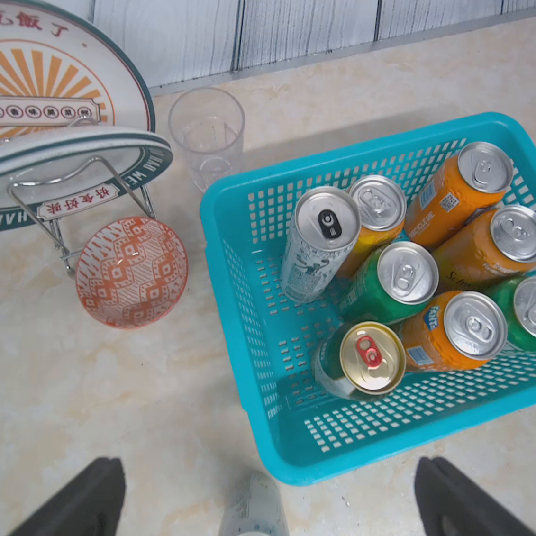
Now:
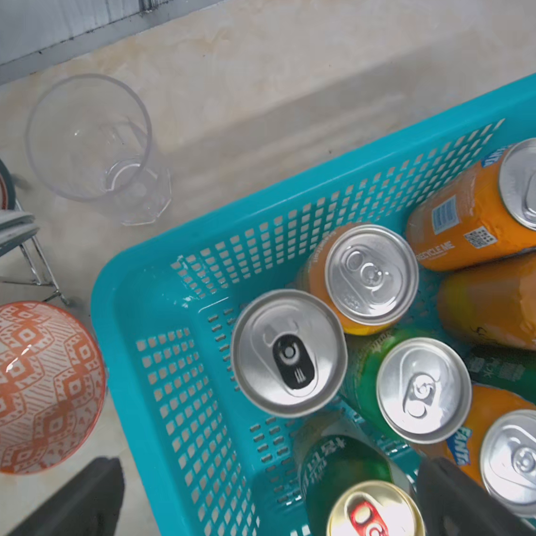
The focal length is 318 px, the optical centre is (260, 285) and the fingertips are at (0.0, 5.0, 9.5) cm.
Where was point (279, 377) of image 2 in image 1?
[320, 231]
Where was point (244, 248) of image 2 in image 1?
[293, 198]
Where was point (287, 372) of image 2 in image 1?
[326, 229]
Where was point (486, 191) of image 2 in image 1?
[451, 169]
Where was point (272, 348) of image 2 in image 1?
[318, 215]
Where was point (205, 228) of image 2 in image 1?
[274, 172]
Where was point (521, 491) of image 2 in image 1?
[473, 345]
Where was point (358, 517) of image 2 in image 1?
[361, 345]
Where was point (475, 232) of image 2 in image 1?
[445, 198]
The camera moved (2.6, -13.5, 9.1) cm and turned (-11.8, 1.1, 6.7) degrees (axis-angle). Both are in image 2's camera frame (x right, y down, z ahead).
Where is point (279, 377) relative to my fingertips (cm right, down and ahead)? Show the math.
Match in image 1: (320, 231)
Lens distortion: small
Without the rotation = (320, 231) rotated by (11.8, -1.1, -6.7) degrees = (306, 154)
Parallax in y = 154 - 377 = -223 px
Pixels from centre = 154 - 285 = -131 px
Depth = (focal length * move down - pixels from centre * move ahead) / parallax = (318 * (-13.5) - (-131) * 9.1) / (-223) = (-4293 - (-1192.1)) / (-223) = -3100.9 / (-223) = 13.9 cm
Right of the camera ≈ 0.8 cm
Down from the camera ≈ 3.8 cm
From the fingertips = (right, down, depth) - fingertips = (0.8, 3.8, 13.9) - (0.0, 5.0, 9.5) = (0.8, -1.2, 4.4) cm
Between the fingers? no
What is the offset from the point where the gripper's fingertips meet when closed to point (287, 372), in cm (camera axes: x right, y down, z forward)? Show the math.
Match in image 1: (326, 229)
Lens distortion: small
Without the rotation = (326, 229) rotated by (11.8, -1.1, -6.7) degrees = (312, 151)
Parallax in y = 151 - 372 = -221 px
Pixels from centre = 151 - 285 = -134 px
Depth = (focal length * move down - pixels from centre * move ahead) / parallax = (318 * (-13.5) - (-134) * 9.1) / (-221) = (-4293 - (-1219.4)) / (-221) = -3073.6 / (-221) = 13.9 cm
Right of the camera ≈ 1.2 cm
Down from the camera ≈ 3.6 cm
From the fingertips = (right, down, depth) - fingertips = (1.2, 3.6, 13.9) - (0.0, 5.0, 9.5) = (1.2, -1.4, 4.4) cm
Between the fingers? no
